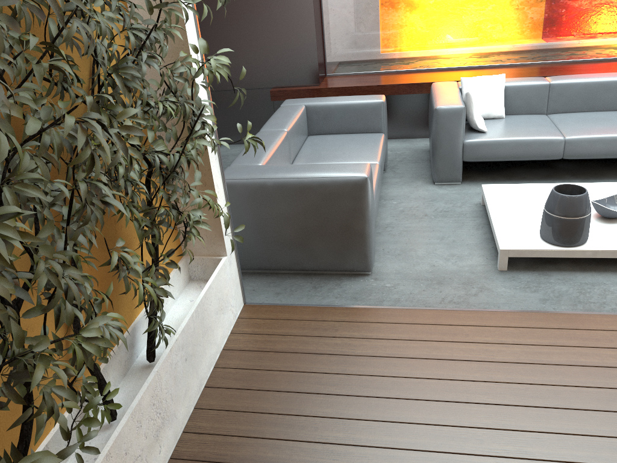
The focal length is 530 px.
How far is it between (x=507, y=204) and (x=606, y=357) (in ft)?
4.70

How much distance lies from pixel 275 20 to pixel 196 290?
11.4 ft

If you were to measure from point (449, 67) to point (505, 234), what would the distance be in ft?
9.76

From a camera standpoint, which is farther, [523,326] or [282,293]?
[282,293]

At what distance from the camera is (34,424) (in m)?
1.77

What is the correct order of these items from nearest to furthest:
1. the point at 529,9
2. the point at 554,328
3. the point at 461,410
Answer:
the point at 461,410, the point at 554,328, the point at 529,9

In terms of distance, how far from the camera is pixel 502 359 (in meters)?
2.52

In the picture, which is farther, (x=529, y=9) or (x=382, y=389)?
(x=529, y=9)

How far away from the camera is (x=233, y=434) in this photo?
226cm

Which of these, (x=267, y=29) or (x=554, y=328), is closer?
(x=554, y=328)

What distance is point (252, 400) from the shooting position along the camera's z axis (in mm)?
2430

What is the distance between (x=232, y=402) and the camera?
2426mm

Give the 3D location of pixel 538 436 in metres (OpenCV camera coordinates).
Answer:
(0.91, 0.81, 2.11)

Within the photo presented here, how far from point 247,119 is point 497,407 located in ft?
14.3

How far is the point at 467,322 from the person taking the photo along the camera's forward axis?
279cm

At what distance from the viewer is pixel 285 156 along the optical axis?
3.88 metres

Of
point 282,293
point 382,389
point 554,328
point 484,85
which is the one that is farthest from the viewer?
point 484,85

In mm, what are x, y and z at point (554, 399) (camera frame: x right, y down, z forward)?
(1045, 714, 2274)

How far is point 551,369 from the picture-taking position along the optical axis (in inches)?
95.6

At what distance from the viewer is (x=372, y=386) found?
2.44 m

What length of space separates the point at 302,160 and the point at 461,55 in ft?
8.39

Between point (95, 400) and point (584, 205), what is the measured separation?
8.78ft

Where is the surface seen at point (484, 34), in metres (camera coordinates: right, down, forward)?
(1.80, -2.02, 5.49)
